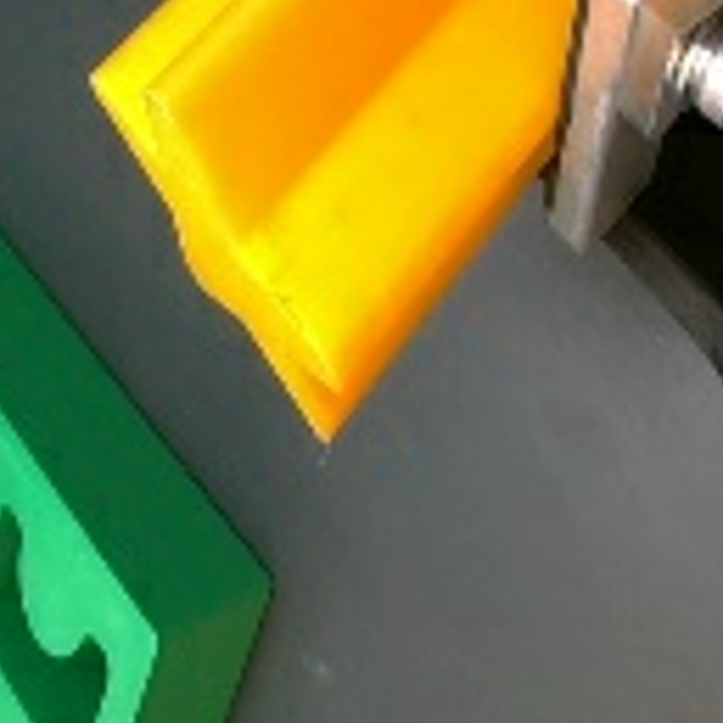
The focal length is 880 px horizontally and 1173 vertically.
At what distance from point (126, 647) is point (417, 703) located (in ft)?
0.280

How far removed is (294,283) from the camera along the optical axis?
12.1 cm

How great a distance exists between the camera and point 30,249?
361mm

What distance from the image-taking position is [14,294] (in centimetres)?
34.4

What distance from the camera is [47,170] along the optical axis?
353 millimetres

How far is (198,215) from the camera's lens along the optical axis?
0.126 metres

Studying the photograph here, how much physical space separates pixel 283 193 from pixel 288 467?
0.171 metres

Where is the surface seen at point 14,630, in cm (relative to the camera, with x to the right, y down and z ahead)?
(-11.8, 6.8, 31.4)

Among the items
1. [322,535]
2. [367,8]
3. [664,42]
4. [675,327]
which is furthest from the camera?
[322,535]

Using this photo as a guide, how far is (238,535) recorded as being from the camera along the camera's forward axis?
0.304 m

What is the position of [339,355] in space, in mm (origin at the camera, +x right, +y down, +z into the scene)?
(-3, -1, 120)

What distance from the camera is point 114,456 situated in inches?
11.95

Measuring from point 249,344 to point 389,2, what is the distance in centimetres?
17.3

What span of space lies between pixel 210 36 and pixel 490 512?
152 mm

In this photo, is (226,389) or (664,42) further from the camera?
(226,389)

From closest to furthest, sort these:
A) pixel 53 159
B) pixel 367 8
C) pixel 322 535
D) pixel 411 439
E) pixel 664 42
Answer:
pixel 664 42
pixel 367 8
pixel 411 439
pixel 322 535
pixel 53 159

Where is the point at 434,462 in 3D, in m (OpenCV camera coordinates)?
(0.021, 0.021, 0.257)

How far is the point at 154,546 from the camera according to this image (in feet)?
0.923

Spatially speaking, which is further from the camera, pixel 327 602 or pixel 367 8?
pixel 327 602

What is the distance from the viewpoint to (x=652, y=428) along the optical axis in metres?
0.219

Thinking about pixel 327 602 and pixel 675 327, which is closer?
pixel 675 327

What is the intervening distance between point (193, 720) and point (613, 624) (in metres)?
0.137

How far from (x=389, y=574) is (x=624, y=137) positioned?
0.160 meters
